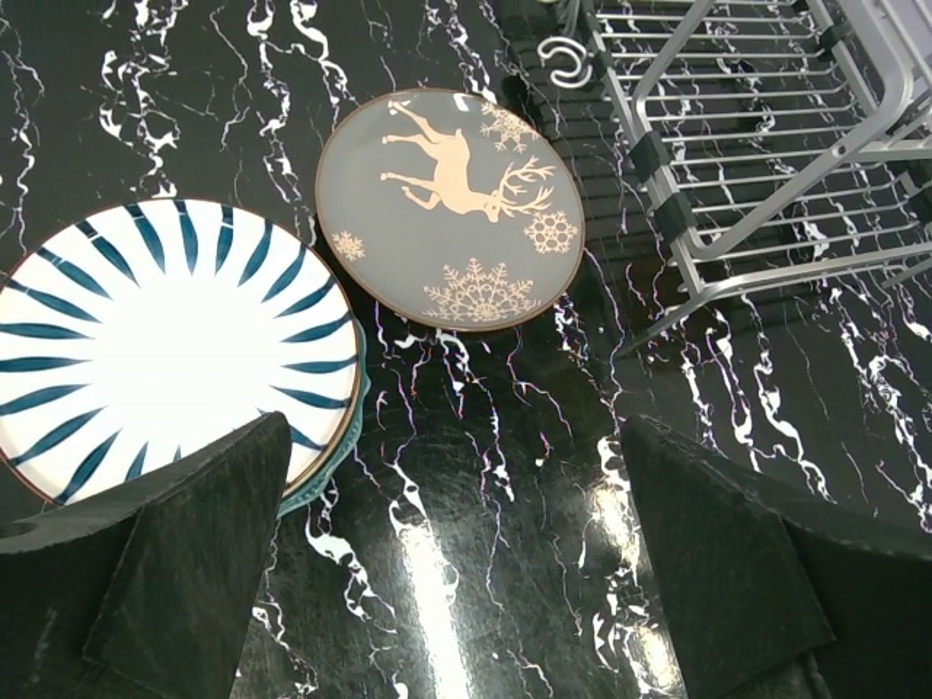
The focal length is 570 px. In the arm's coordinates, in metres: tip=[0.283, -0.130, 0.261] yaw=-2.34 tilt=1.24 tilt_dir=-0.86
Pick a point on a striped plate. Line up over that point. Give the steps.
Striped plate: pixel (166, 321)
Going straight down, the gripper lands at: (363, 511)
Gap right in the image ≈ -0.131 m
Gap up in the image ≈ 0.103 m
Image right, in the arm's axes = (cos(yaw), sin(yaw)) = (cos(-2.34), sin(-2.34)) = (-0.696, -0.718)
Image up, in the arm's axes = (-sin(yaw), cos(yaw)) = (0.718, -0.696)
Move = gap right × image right + gap up × image up = -0.131 × (-0.696, -0.718) + 0.103 × (0.718, -0.696) = (0.165, 0.022) m
Target = tip + move = (0.283, -0.130) + (0.165, 0.022) = (0.448, -0.108) m
Length of the move = √(0.165² + 0.022²) = 0.166 m
Lined up before moving (within 0.02 m)? 0.166 ≥ 0.02, so no
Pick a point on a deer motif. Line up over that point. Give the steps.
Deer motif: pixel (447, 190)
Going straight down, the gripper lands at: (363, 511)
Gap right in the image ≈ 0.046 m
Gap up in the image ≈ 0.249 m
Image right, in the arm's axes = (cos(yaw), sin(yaw)) = (cos(-2.34), sin(-2.34)) = (-0.696, -0.718)
Image up, in the arm's axes = (-sin(yaw), cos(yaw)) = (0.718, -0.696)
Move = gap right × image right + gap up × image up = 0.046 × (-0.696, -0.718) + 0.249 × (0.718, -0.696) = (0.147, -0.206) m
Target = tip + move = (0.283, -0.130) + (0.147, -0.206) = (0.430, -0.336) m
Length of the move = √(0.147² + (-0.206)²) = 0.253 m
Lined up before moving (within 0.02 m)? 0.253 ≥ 0.02, so no
